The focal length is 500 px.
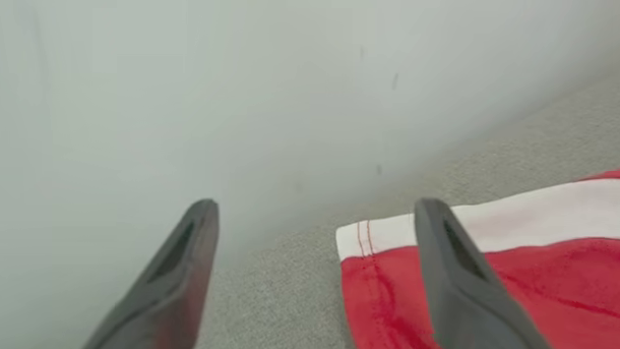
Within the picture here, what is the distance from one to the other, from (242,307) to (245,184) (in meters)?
0.187

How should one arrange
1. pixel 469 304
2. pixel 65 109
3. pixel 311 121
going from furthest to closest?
pixel 311 121 > pixel 65 109 > pixel 469 304

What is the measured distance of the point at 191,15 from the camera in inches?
13.62

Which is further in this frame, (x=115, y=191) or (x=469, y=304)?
(x=115, y=191)

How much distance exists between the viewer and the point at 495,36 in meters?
0.502

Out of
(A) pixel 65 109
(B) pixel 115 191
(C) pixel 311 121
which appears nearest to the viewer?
(A) pixel 65 109

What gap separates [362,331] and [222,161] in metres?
0.224

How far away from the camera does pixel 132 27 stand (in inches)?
13.00

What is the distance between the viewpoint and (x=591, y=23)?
1.870 ft

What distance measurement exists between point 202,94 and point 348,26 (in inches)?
5.26

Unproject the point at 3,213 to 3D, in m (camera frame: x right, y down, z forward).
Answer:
(-0.210, 0.026, 0.337)

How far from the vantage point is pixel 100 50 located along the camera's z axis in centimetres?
32.6

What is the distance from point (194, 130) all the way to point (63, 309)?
0.174 m

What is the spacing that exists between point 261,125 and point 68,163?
147 mm

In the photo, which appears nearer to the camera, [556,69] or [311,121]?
[311,121]

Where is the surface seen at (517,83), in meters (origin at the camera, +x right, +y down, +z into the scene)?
(0.228, -0.100, 0.549)

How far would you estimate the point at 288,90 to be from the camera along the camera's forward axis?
16.10 inches

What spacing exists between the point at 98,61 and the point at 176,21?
59 millimetres

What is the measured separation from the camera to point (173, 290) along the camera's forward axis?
0.084 m

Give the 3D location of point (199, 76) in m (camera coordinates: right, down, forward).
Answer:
(-0.083, -0.072, 0.367)

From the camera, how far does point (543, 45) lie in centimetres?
54.5

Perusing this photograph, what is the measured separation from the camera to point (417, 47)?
459mm
